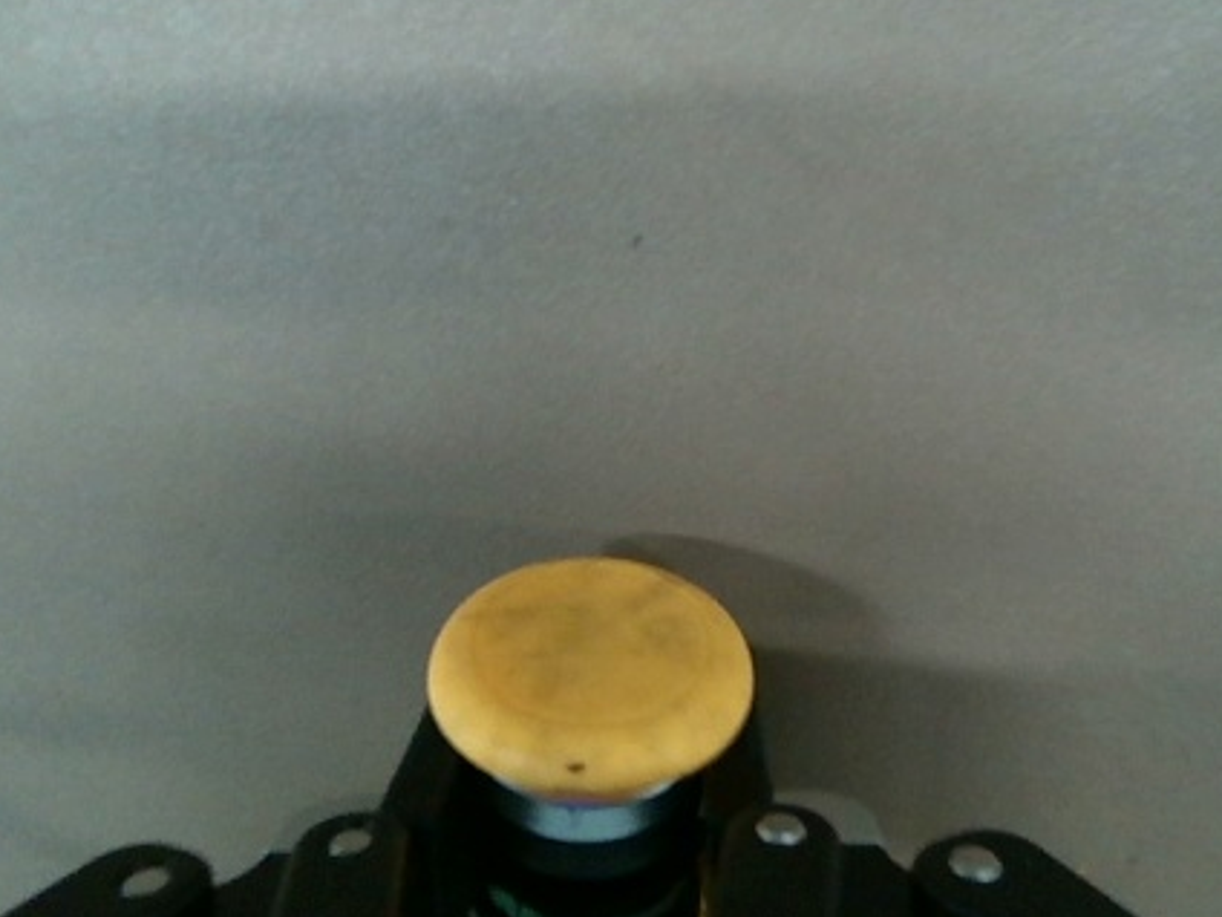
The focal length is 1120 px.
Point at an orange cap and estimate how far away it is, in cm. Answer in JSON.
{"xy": [586, 679], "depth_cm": 12.9}
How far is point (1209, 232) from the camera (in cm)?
13.0
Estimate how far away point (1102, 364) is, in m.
0.136
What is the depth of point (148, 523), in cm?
17.5
